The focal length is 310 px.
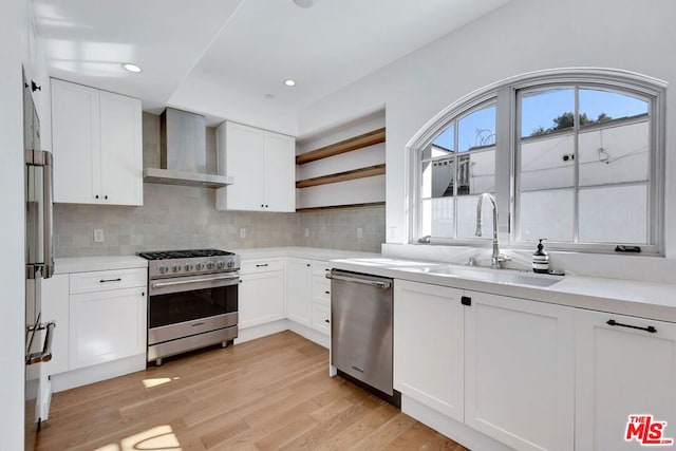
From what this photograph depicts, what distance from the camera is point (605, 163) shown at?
1.85 meters

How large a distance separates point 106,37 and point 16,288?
1781mm

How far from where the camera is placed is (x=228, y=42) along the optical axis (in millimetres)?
2492

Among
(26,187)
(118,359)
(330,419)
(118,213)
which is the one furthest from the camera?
(118,213)

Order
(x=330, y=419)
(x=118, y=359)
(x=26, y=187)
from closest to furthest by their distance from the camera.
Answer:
(x=26, y=187)
(x=330, y=419)
(x=118, y=359)

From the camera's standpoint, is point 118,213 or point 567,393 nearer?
point 567,393

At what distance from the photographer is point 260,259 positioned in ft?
11.0

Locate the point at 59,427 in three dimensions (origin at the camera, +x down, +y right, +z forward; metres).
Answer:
(1.25, -1.72, 1.89)

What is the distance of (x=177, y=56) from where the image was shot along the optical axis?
2.16 m

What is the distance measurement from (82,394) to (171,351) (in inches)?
24.8

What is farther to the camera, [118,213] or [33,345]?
[118,213]

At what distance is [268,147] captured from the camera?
12.3 feet

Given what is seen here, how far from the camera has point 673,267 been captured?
1532mm

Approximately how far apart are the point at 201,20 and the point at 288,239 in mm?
2948

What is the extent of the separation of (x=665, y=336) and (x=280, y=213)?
3796 mm

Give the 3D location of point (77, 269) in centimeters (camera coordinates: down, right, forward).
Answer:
(34, -197, 231)

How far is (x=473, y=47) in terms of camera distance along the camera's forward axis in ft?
7.51

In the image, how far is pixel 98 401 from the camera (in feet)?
7.09

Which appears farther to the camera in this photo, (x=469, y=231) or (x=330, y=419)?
(x=469, y=231)

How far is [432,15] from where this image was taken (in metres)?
2.19

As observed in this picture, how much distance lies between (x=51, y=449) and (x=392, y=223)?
2.72 m

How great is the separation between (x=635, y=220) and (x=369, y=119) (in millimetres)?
2404

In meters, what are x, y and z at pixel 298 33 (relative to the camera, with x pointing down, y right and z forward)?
(-1.49, -0.31, 2.37)
